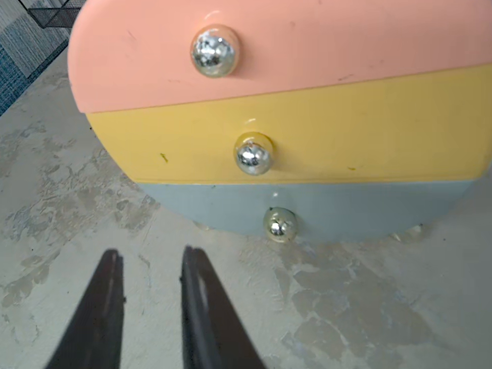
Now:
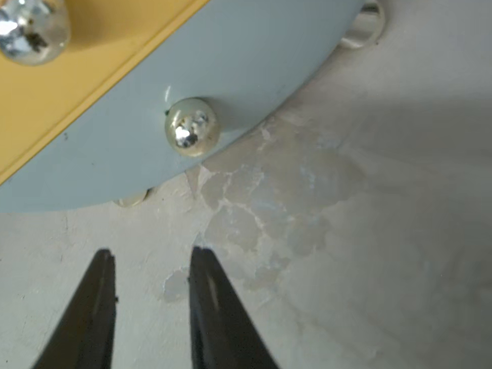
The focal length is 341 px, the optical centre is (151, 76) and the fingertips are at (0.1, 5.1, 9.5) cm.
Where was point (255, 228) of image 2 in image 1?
[340, 343]
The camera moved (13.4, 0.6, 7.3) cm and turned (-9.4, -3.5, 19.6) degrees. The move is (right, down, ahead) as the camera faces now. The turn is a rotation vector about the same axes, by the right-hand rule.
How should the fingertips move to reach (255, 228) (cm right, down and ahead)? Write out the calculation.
Same point in image 1: (340, 343)
Lens distortion: small
Corrected for the turn = (340, 343) rotated by (9.4, 3.5, -19.6) degrees = (416, 197)
Disparity in x = 416 - 255 = 161 px
Pixels from centre = 416 - 151 = 265 px
Depth = (focal length · move right - pixels from centre · move ahead) / disparity = (341 · 13.4 - 265 · 7.3) / 161 = (4569.4 - 1934.5) / 161 = 2634.9 / 161 = 16.4 cm
Right of the camera ≈ 5.0 cm
Down from the camera ≈ 6.8 cm
From the fingertips = (right, down, depth) - fingertips = (5.0, 6.8, 16.4) - (0.1, 5.1, 9.5) = (4.9, 1.7, 6.9) cm
Is that point where the fingertips would close? no
